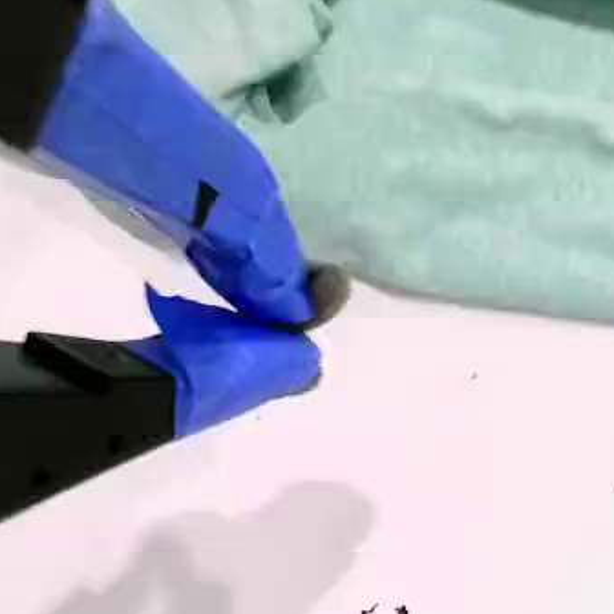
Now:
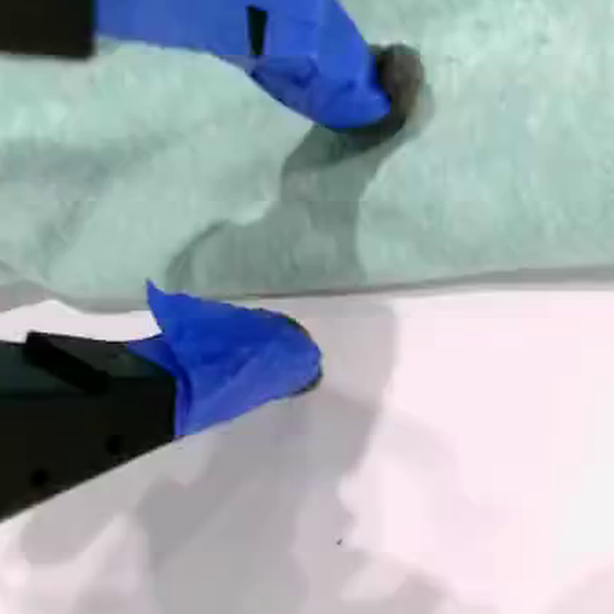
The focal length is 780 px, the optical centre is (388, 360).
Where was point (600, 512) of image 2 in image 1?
out of view
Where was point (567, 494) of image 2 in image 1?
out of view
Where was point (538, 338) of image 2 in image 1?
out of view
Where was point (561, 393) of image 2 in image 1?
out of view
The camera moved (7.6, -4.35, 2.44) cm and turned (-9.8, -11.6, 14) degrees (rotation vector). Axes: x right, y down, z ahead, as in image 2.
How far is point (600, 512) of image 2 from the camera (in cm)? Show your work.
Match in image 1: out of view, so can't triangulate
Depth by eye ≈ 12.3 cm
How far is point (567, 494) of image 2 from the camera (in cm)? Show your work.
Match in image 1: out of view, so can't triangulate
Depth by eye ≈ 12.5 cm
